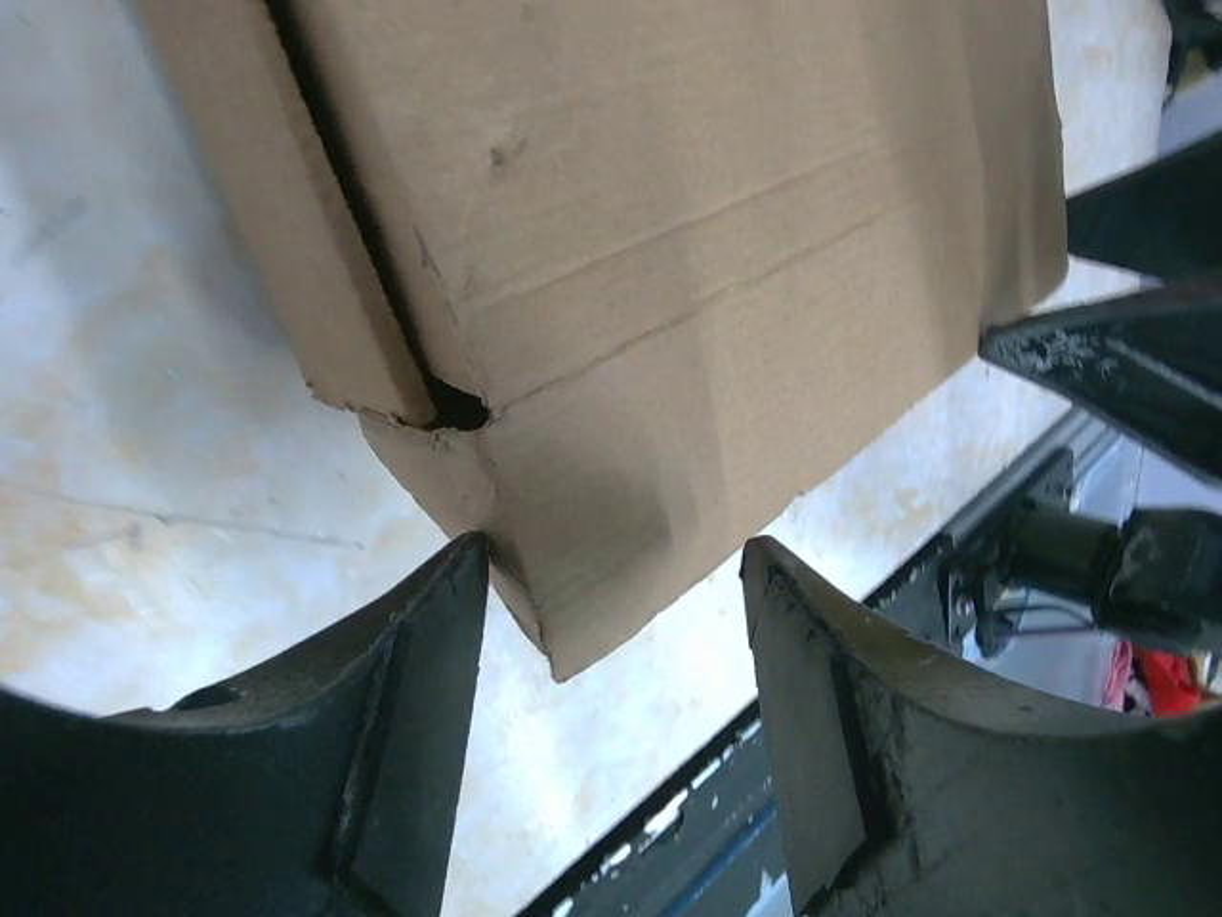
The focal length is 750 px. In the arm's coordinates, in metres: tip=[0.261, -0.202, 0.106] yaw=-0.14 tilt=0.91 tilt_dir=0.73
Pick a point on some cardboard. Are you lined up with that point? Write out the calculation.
Cardboard: pixel (697, 237)
Going straight down, the gripper lands at: (625, 555)
Error right in the image ≈ 0.017 m
Error up in the image ≈ 0.062 m
Image right, in the arm's axes = (cos(yaw), sin(yaw)) = (cos(-0.14), sin(-0.14)) = (0.990, -0.140)
Image up, in the arm's axes = (-sin(yaw), cos(yaw)) = (0.140, 0.990)
Move = error right × image right + error up × image up = 0.017 × (0.990, -0.140) + 0.062 × (0.140, 0.990) = (0.026, 0.059) m
New position = tip + move = (0.261, -0.202) + (0.026, 0.059) = (0.287, -0.143) m
Distance to move = √(0.026² + 0.059²) = 0.064 m
Lined up (within 0.02 m)? 0.064 ≥ 0.02, so no
